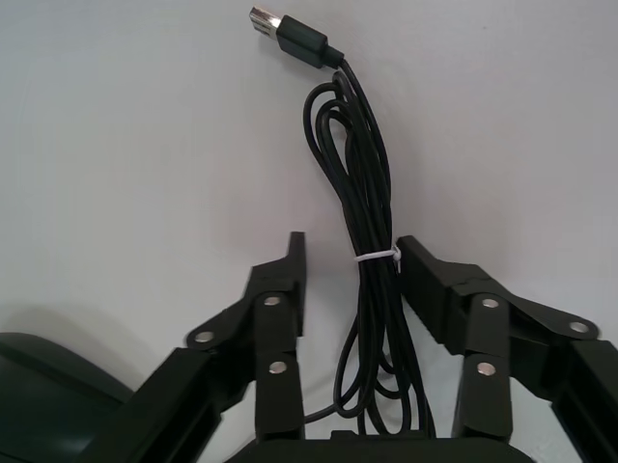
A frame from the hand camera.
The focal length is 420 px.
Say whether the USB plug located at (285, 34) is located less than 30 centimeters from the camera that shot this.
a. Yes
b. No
a. Yes

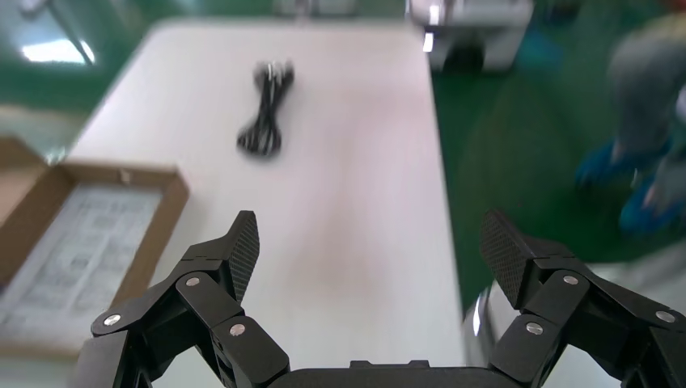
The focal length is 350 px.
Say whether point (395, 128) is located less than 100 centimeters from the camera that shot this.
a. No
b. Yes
b. Yes

